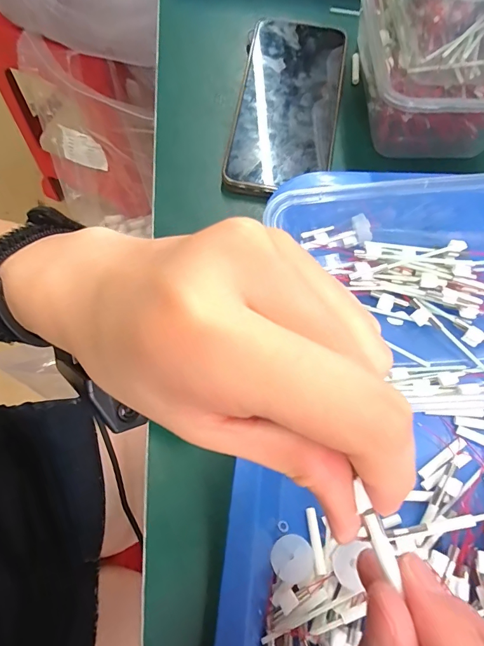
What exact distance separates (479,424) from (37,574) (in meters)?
0.36

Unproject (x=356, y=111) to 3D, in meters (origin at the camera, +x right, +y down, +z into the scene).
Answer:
(0.095, -0.176, 0.324)

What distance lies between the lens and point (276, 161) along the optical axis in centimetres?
28.3

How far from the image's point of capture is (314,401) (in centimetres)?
7.5

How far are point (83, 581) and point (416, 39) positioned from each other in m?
0.52

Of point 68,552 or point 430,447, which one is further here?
point 68,552

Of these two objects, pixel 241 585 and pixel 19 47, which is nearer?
pixel 241 585

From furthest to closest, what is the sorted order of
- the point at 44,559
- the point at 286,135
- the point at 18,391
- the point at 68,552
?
the point at 18,391
the point at 68,552
the point at 44,559
the point at 286,135

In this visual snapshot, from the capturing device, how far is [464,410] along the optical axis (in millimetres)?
218

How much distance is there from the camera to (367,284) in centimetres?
23.7

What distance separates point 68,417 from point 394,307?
362 mm

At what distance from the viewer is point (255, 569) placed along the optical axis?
0.20 meters

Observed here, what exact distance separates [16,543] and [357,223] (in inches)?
14.10

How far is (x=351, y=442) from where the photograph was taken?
3.02 inches

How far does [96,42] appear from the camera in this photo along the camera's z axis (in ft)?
2.14

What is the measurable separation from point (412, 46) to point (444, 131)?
0.08 m

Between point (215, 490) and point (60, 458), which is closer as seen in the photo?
point (215, 490)

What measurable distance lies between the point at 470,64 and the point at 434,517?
257 mm

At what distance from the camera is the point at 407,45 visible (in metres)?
0.24

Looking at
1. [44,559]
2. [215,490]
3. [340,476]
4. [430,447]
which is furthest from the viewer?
[44,559]

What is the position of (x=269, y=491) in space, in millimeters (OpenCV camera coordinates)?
(15, 93, 214)

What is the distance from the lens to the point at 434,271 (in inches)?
9.12

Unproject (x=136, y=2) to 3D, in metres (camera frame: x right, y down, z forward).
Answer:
(-0.167, -0.508, 0.616)
